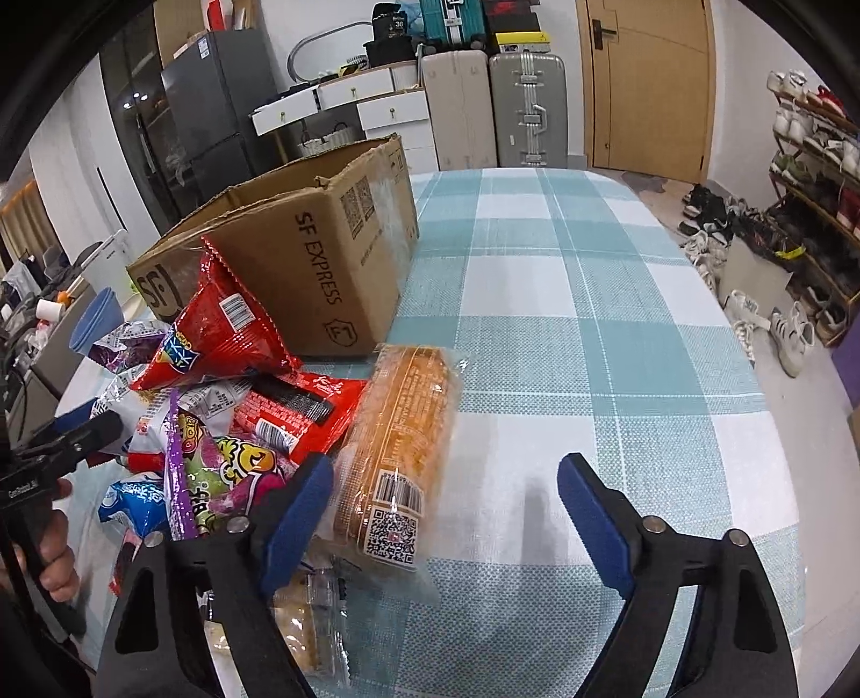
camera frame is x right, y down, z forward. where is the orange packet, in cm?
(-2.0, 2.8, 13.5)

